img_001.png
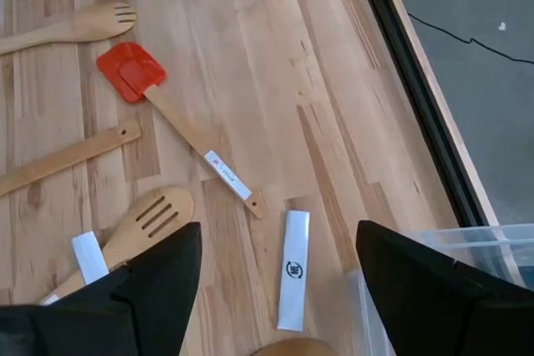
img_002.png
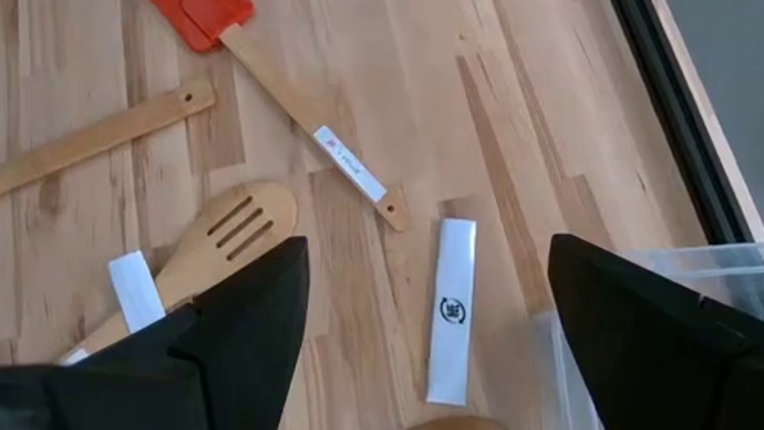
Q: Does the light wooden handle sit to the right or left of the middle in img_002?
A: left
